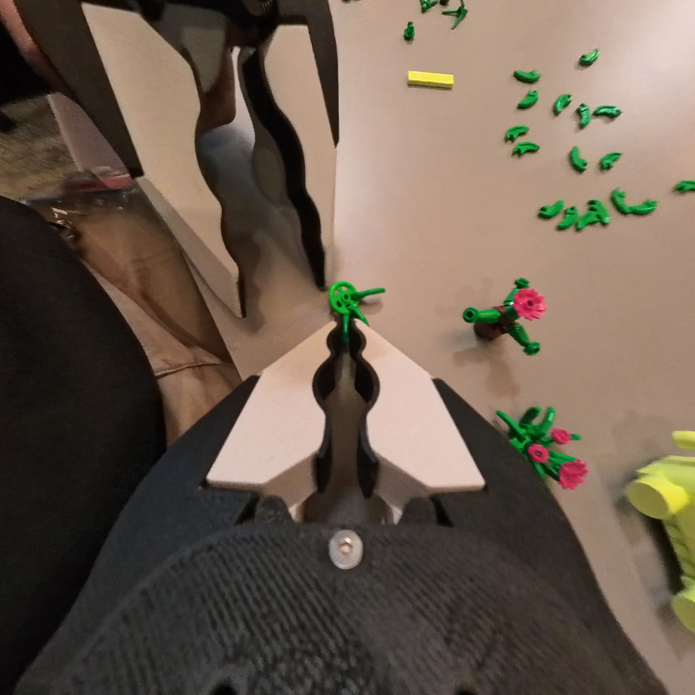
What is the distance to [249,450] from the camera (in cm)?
7.1

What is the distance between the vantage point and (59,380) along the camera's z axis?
0.121 metres

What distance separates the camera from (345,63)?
204mm

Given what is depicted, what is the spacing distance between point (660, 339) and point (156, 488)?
25.4 centimetres

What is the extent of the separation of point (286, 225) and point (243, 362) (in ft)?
0.280

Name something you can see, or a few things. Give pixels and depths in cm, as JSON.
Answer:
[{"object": "yellow flat bar", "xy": [430, 79], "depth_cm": 20.1}, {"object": "yellow-green build", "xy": [669, 508], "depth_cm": 12.7}]

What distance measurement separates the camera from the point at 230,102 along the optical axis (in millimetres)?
147

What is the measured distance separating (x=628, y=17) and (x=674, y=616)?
0.410m

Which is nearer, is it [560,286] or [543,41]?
[560,286]

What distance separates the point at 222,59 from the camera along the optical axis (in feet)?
0.424

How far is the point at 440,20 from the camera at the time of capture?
0.219 metres

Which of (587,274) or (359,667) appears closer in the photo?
(359,667)

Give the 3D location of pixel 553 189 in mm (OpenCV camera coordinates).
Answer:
(136, -104, 192)

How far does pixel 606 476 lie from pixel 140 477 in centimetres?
22.6

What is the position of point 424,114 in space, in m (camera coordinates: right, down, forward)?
(0.053, -0.159, 0.199)

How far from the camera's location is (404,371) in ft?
0.320

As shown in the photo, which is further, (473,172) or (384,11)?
(384,11)

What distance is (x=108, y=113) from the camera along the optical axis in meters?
0.087
